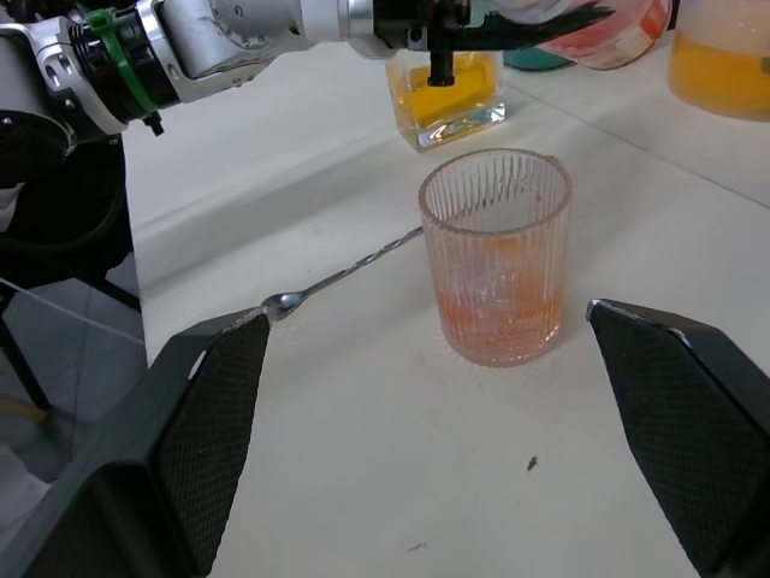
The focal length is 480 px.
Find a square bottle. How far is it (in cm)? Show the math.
Location: (448, 101)
Edge pixels: (392, 104), (502, 95)
Apparent span = sqrt((502 - 392)**2 + (104 - 95)**2) = 110 px
Physical span ~ 9.8 cm
Distance = focal length * physical span / apparent span = 480 * 9.8 / 110 = 42.8 cm
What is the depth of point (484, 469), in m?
0.220
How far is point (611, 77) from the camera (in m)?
0.460
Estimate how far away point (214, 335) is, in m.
0.077
